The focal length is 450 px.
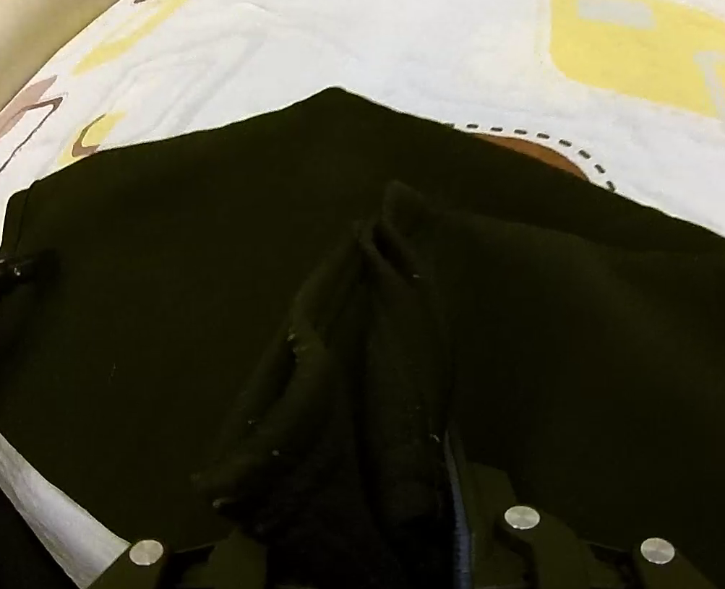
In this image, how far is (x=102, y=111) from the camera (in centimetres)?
40.3

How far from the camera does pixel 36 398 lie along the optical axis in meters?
0.192

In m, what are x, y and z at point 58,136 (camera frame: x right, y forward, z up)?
(-0.369, 0.421, 0.194)

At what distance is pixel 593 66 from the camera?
0.757 feet

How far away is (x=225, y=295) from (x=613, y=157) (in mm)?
193

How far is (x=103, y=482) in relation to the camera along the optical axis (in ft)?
0.521

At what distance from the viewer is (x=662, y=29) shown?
0.803 feet

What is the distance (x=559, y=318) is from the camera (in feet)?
0.430

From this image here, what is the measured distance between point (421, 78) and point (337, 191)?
120 mm

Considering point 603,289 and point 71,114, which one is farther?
point 71,114

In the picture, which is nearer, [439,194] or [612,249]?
[612,249]

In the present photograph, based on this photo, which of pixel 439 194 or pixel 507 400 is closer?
pixel 507 400

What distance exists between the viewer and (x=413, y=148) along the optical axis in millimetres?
189

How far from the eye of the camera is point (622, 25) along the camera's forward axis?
25.4 centimetres

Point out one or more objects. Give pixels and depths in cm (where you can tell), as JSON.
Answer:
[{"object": "pants", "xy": [658, 350], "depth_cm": 11.8}, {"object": "black cloth", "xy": [361, 379]}]

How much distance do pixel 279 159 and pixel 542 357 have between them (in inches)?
6.06

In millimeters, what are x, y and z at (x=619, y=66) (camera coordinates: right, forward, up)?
(162, 226, 152)

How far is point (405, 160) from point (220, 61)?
27.9 cm
